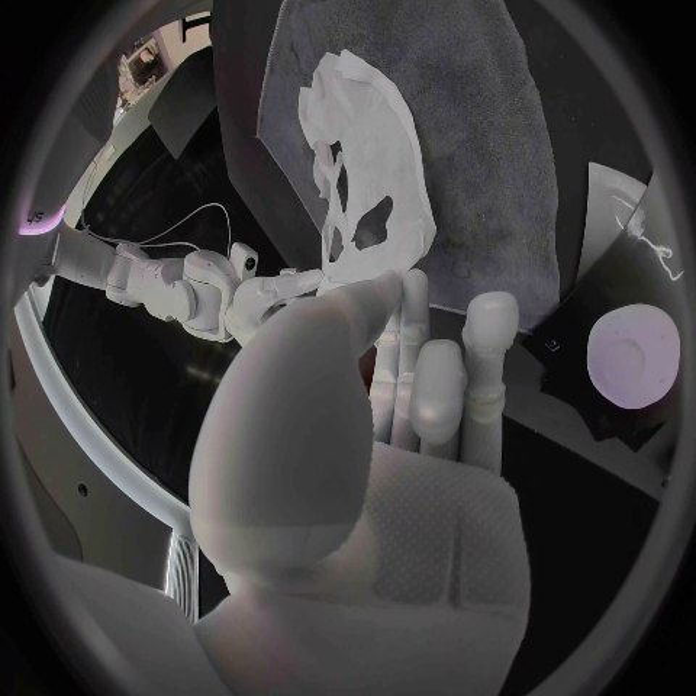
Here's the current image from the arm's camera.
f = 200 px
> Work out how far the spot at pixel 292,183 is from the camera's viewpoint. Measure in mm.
247 mm
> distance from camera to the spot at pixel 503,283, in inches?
4.8 in
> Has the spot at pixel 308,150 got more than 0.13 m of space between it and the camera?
yes
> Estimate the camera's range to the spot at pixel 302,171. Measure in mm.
213 mm
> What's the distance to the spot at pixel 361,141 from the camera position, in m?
0.127 m
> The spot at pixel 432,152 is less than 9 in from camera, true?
yes
